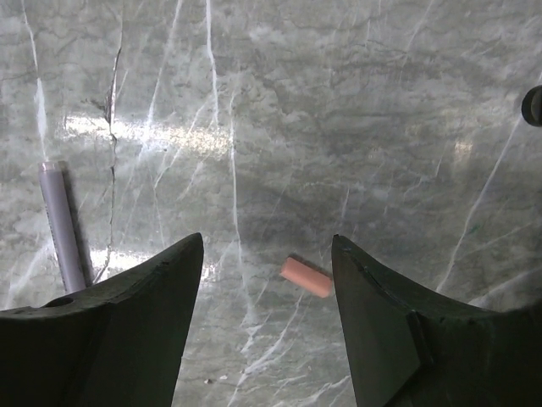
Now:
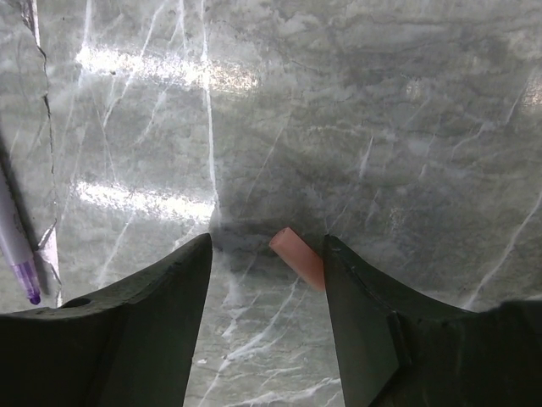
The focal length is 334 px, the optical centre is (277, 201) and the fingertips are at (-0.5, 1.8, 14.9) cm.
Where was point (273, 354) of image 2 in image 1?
[282, 365]
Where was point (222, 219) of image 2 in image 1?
[242, 253]
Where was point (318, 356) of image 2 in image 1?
[320, 363]
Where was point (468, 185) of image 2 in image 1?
[417, 219]
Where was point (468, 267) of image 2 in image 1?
[425, 280]
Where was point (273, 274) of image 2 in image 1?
[281, 295]
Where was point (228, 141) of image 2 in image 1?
[247, 195]
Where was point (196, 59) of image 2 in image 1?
[225, 140]
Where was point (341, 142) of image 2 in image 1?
[328, 193]
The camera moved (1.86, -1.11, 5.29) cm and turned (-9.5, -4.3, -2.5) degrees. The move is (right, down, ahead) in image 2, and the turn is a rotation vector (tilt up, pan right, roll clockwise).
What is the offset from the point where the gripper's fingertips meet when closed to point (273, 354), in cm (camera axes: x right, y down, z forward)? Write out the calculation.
Same point in image 1: (282, 365)
Lens distortion: small
Without the rotation = (282, 365) rotated by (9.5, 4.3, 2.5) degrees = (301, 302)
Disparity in y = 302 − 354 = -52 px
Pixels from centre = 302 − 201 = 101 px
Depth = (focal length × move down − pixels from centre × move ahead) / disparity = (334 × (-1.11) − 101 × 5.29) / (-52) = (-370.74 − 534.29) / (-52) = -905.03 / (-52) = 17.4 cm
Right of the camera = (x − centre x) × depth / focal length = (273 − 277) × 17.4 / 334 = -0.2 cm
Down from the camera = (y − centre y) × depth / focal length = (354 − 201) × 17.4 / 334 = 8.0 cm
From the fingertips = (right, down, depth) − fingertips = (-0.2, 8.0, 17.4) − (-0.5, 1.8, 14.9) = (0.3, 6.2, 2.5) cm
Would the fingertips close on that exact spot? no
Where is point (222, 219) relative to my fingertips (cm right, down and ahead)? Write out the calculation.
Same point in image 1: (242, 253)
Lens distortion: small
Without the rotation = (242, 253) rotated by (9.5, 4.3, 2.5) degrees = (267, 196)
Disparity in x = 267 − 222 = 45 px
Pixels from centre = 267 − 277 = -10 px
Depth = (focal length × move right − pixels from centre × move ahead) / disparity = (334 × 1.86 − (-10) × 5.29) / 45 = (621.24 − (-52.9)) / 45 = 674.14 / 45 = 15.0 cm
Right of the camera = (x − centre x) × depth / focal length = (222 − 277) × 15.0 / 334 = -2.5 cm
Down from the camera = (y − centre y) × depth / focal length = (219 − 201) × 15.0 / 334 = 0.8 cm
From the fingertips = (right, down, depth) − fingertips = (-2.5, 0.8, 15.0) − (-0.5, 1.8, 14.9) = (-2.0, -1.0, 0.1) cm
Would the fingertips close on that exact spot? maybe
